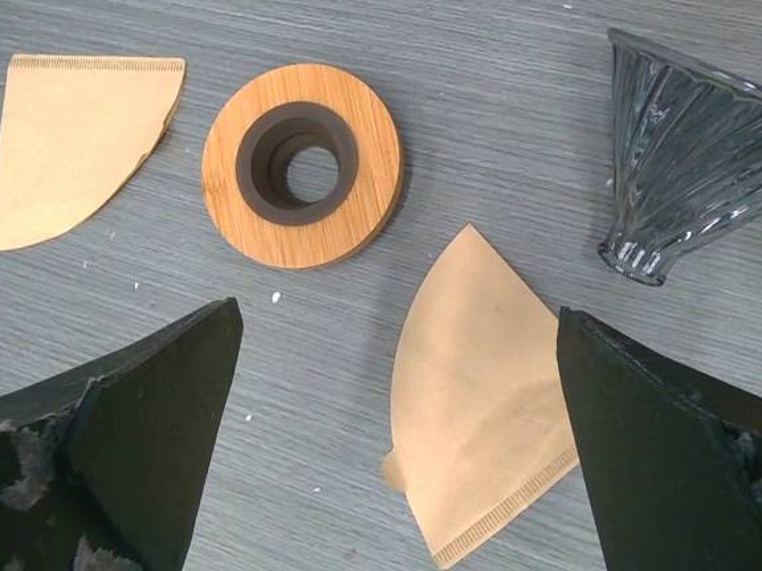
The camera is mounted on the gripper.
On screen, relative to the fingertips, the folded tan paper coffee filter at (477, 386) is lower.
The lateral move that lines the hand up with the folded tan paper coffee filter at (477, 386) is 3.7 centimeters to the right.
